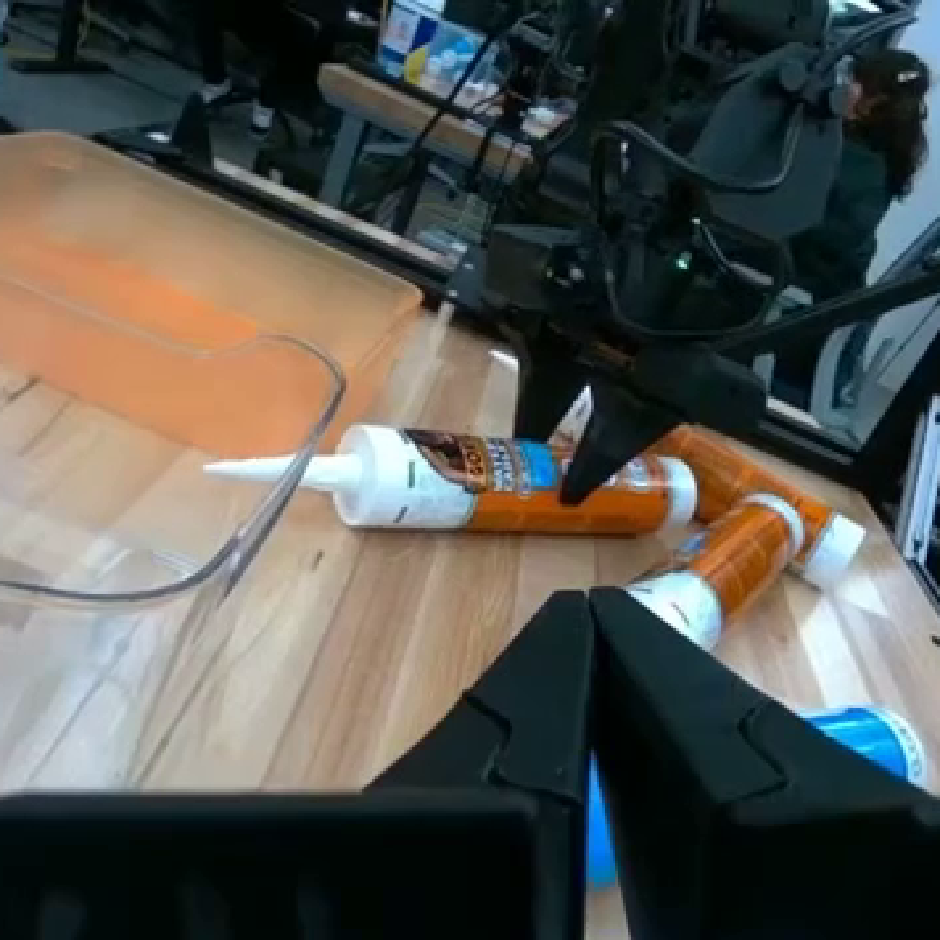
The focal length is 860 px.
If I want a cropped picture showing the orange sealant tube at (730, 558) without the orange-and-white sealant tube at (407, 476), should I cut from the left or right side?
left
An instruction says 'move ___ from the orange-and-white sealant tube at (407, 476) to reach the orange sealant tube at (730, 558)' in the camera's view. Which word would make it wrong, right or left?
left
